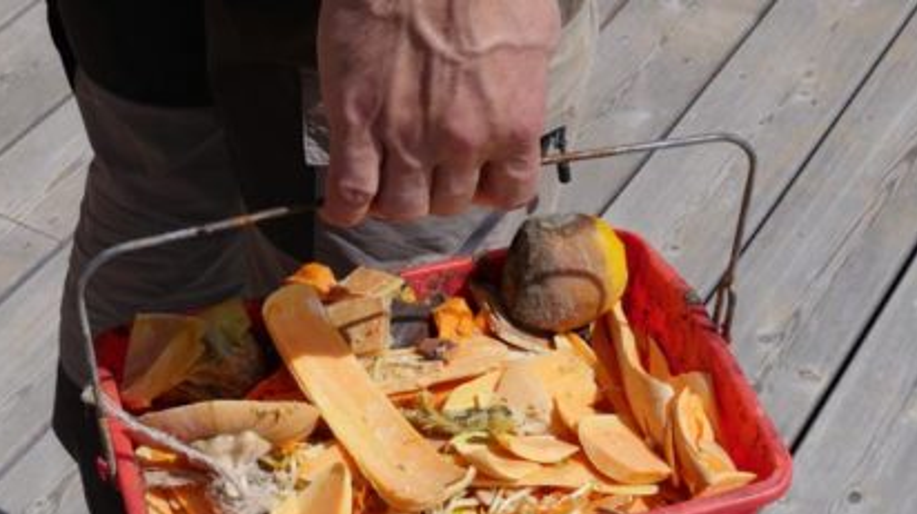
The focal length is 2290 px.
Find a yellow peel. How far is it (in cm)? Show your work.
Pixel: (357, 406)
Endpoints: (272, 294), (432, 506)
Apparent span = √((432 − 272)² + (506 − 294)²) = 266 px
Actual span ≈ 9.1 cm
Depth = focal length × actual span / apparent span = 2290 × 9.1 / 266 = 78.3 cm
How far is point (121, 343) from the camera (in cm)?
81.9
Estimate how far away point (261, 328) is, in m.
0.82
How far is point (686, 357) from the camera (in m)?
0.82
